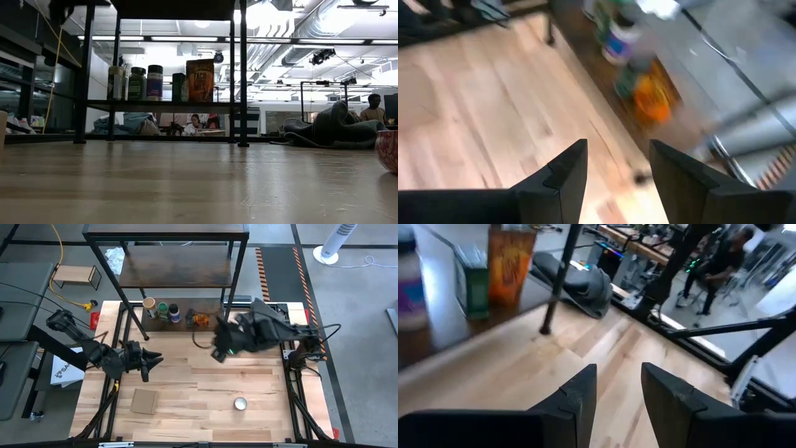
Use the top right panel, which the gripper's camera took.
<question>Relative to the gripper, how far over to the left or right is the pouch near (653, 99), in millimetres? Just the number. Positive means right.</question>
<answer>+76</answer>
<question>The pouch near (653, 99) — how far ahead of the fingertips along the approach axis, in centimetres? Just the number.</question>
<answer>21.5</answer>
